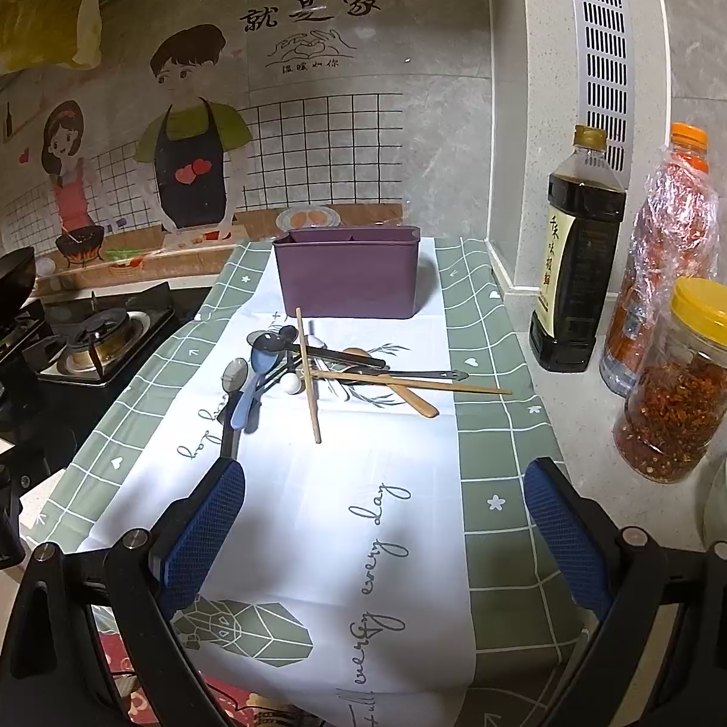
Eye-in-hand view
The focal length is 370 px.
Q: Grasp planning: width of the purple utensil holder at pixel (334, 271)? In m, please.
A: approx. 0.178 m
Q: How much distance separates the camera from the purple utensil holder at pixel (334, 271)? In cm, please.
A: approx. 44.9 cm
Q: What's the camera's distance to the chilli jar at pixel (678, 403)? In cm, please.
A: approx. 21.9 cm
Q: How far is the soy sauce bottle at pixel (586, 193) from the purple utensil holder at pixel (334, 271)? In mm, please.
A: approx. 306 mm
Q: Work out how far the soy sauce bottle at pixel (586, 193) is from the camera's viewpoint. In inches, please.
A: approx. 10.6 in
